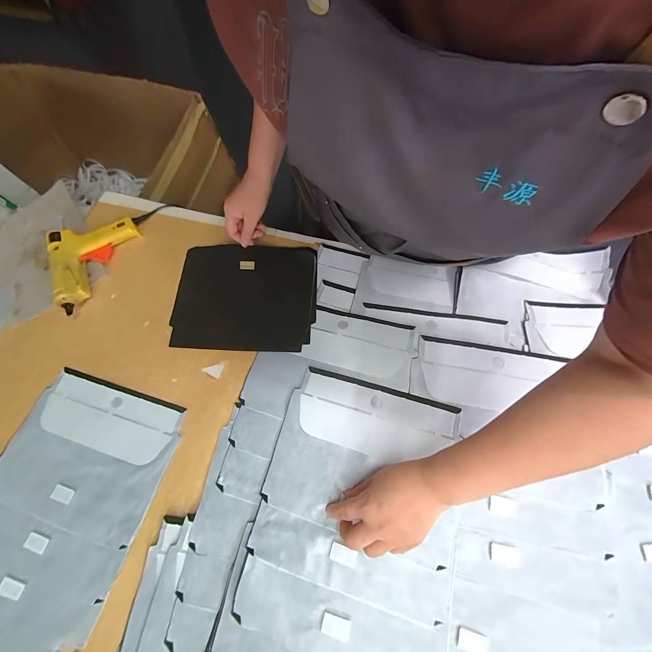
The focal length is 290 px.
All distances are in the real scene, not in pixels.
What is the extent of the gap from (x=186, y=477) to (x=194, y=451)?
3.6 centimetres

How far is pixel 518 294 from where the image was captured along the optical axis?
49.0 cm

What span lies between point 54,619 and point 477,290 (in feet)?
2.514

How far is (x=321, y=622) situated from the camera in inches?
13.40

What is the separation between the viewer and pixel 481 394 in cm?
41.9

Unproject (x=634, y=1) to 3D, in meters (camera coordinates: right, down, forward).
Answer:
(0.119, -0.125, 0.111)

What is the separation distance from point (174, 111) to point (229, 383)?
108.8 cm

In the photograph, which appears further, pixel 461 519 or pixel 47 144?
pixel 47 144

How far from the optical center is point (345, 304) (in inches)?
20.04

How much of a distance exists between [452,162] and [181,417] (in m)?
0.493

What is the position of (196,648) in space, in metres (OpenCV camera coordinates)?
(-0.159, 0.398, 0.353)

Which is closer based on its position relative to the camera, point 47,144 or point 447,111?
point 447,111

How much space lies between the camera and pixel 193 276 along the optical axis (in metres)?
0.543

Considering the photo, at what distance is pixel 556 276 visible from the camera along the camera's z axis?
53.0 cm

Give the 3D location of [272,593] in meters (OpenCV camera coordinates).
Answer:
(-0.066, 0.333, 0.356)

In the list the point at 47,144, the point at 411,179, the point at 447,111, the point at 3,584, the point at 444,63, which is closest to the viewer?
the point at 444,63

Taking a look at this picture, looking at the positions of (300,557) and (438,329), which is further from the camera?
(438,329)

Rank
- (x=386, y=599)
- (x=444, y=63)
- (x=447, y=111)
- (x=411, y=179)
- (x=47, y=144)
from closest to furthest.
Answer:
(x=444, y=63) < (x=447, y=111) < (x=411, y=179) < (x=386, y=599) < (x=47, y=144)

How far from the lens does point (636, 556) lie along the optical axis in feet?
1.147

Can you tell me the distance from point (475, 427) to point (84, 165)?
6.197ft

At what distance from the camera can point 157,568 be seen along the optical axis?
39.1 cm

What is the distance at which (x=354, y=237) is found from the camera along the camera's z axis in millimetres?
431

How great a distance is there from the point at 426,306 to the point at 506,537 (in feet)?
1.099
